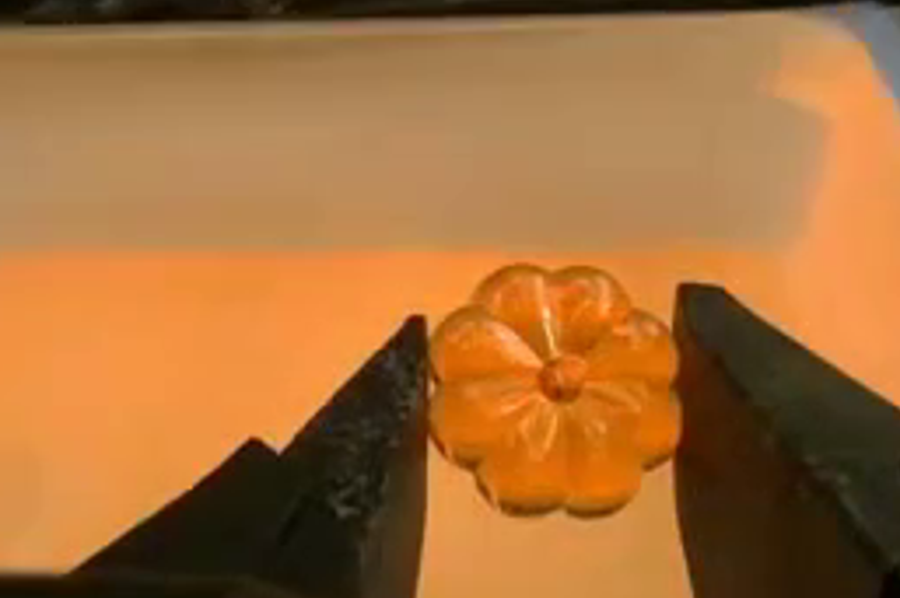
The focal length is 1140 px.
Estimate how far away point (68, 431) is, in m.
0.269
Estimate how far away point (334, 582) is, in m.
0.057
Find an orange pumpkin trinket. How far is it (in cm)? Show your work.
Pixel: (555, 414)
Edges: (555, 274), (555, 508)
Span in pixels = 508 - 274 = 234 px
Real span ≈ 2.0 cm
Depth = focal length × real span / span in pixels = 1140 × 2.0 / 234 = 9.7 cm
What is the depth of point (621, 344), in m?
0.094
